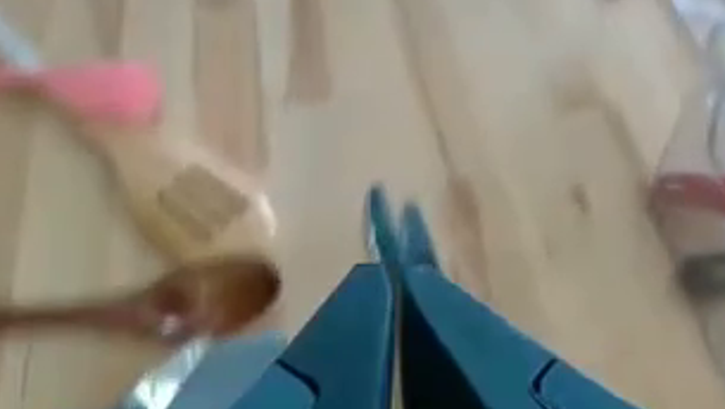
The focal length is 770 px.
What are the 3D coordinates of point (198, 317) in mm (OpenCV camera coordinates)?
(-77, 52, 361)

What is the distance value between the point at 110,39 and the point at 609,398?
46.8 cm

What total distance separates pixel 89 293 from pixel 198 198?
7.4cm

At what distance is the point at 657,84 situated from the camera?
504mm

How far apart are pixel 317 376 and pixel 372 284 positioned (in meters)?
0.027

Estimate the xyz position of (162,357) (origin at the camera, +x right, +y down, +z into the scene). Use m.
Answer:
(-0.094, 0.071, 0.362)

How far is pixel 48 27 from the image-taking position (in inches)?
19.04

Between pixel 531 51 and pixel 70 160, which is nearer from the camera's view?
pixel 70 160

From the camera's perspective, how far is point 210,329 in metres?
0.365

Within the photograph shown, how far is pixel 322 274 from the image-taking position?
1.304 feet

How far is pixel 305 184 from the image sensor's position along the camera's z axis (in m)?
0.429

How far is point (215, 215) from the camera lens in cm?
40.5

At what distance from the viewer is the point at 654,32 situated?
1.756ft

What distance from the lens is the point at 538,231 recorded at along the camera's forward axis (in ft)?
1.396

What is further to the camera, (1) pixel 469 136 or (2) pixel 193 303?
(1) pixel 469 136

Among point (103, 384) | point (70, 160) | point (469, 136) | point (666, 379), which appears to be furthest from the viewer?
point (469, 136)

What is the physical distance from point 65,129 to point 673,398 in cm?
35.1

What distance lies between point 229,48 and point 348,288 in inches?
16.34

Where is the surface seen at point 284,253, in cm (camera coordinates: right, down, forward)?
(-4.1, 2.5, 40.2)

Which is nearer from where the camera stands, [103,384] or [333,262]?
[103,384]

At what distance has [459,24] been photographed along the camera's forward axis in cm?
52.1

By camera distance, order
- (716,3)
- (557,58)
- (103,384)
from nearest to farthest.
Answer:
(103,384) → (557,58) → (716,3)
